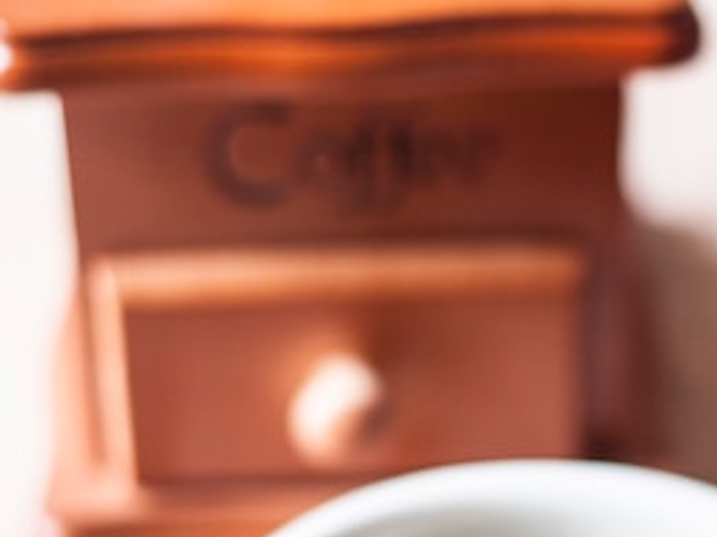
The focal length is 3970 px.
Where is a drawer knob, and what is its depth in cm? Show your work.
Location: (340, 411)
Opposite edges: (315, 464), (362, 359)
Size in the image = √((362 - 315)² + (464 - 359)²) = 115 px
Real size ≈ 1.8 cm
Distance = focal length · real size / size in the image = 3970 · 1.8 / 115 = 62.1 cm
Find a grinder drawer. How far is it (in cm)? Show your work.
Location: (337, 356)
Opposite edges: (95, 373), (580, 345)
Size in the image = √((580 - 95)² + (373 - 345)²) = 486 px
Real size ≈ 7.6 cm
Distance = focal length · real size / size in the image = 3970 · 7.6 / 486 = 62.1 cm
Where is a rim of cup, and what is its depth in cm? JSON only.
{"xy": [519, 505], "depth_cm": 53.3}
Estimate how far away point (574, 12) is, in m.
0.585
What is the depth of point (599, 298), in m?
0.632
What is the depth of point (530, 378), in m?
0.628
